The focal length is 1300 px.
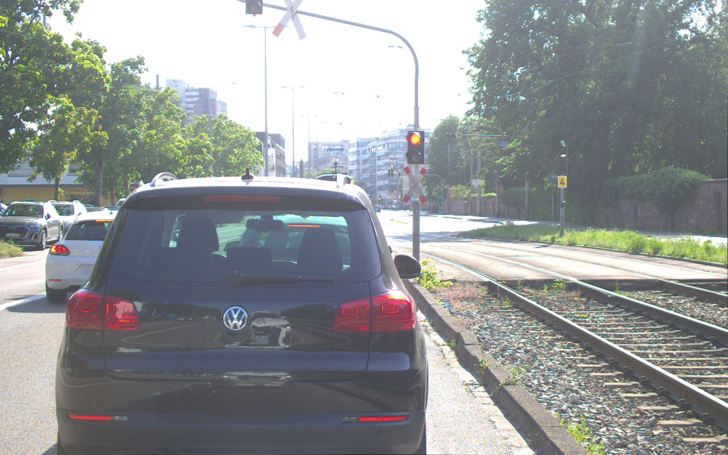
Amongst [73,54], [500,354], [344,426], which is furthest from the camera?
[73,54]

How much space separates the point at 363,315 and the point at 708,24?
68065 millimetres

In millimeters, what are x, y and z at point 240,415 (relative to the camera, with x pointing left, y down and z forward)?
(533, 842, 5724)

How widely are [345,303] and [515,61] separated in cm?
6917

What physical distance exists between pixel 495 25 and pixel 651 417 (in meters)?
66.3

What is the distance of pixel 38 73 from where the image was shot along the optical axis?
4858cm

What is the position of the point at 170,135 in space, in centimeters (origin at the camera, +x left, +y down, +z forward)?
(1166, -528, 7940)

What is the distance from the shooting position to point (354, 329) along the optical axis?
5.86 m

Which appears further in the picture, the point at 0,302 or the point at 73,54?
the point at 73,54

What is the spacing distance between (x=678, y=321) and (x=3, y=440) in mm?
10234

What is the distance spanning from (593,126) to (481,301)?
159ft

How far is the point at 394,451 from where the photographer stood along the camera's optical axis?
19.1ft

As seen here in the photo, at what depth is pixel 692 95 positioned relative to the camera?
6516 cm

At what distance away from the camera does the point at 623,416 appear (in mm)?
9495

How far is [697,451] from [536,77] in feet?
221

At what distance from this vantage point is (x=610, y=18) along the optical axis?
69612 mm

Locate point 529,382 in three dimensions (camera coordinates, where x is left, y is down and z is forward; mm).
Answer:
(-1391, 1311, 10787)

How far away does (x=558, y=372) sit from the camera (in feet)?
39.1

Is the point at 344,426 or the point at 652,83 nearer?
the point at 344,426

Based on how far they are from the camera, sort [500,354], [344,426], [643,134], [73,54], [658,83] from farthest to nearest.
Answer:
[643,134] → [658,83] → [73,54] → [500,354] → [344,426]

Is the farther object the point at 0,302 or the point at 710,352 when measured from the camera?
the point at 0,302

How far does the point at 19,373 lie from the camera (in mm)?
11489

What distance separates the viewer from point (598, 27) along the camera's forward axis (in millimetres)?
68973
